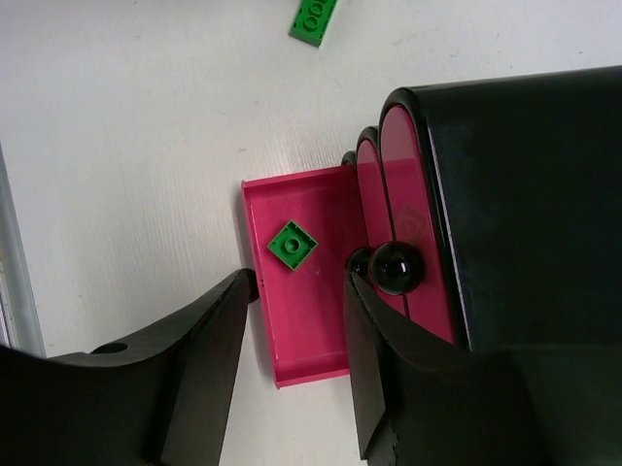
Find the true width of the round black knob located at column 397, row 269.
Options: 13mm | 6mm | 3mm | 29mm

29mm

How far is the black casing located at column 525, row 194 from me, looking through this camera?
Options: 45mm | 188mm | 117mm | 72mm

188mm

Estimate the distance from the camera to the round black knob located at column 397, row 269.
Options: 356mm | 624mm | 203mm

203mm

